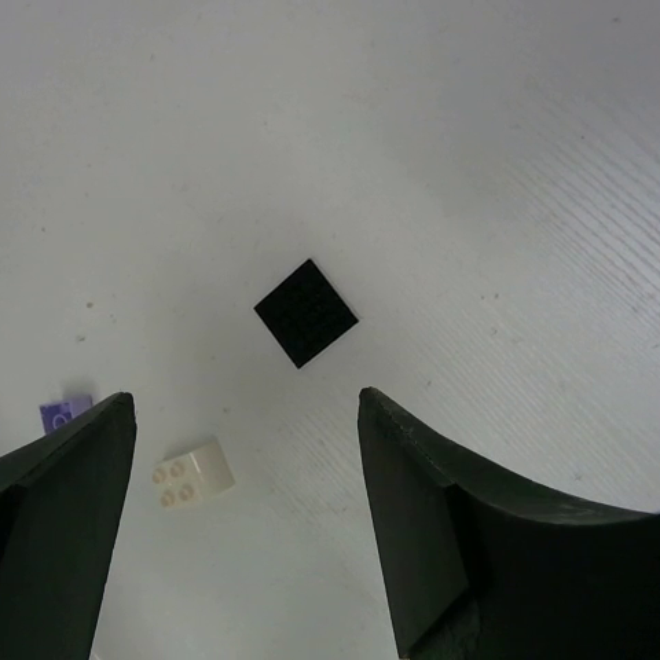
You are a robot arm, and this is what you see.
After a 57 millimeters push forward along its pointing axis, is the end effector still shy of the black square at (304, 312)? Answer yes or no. Yes
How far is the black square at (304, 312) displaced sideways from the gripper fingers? 29 millimeters to the right
